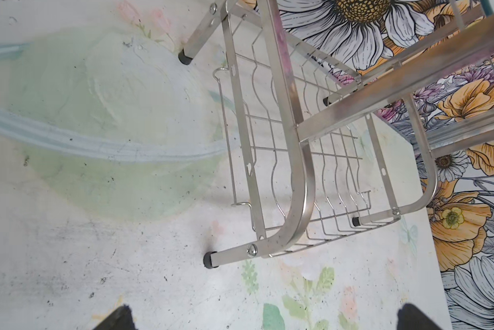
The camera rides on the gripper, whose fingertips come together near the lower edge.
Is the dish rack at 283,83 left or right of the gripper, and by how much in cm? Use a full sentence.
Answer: The left/right gap between the gripper fingers and the dish rack at 283,83 measures 1.1 centimeters right.
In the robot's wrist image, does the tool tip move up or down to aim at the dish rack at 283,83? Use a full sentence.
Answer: To face the dish rack at 283,83 head-on, the arm should shift in its camera frame up.
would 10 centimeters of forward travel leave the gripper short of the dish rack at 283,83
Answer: yes
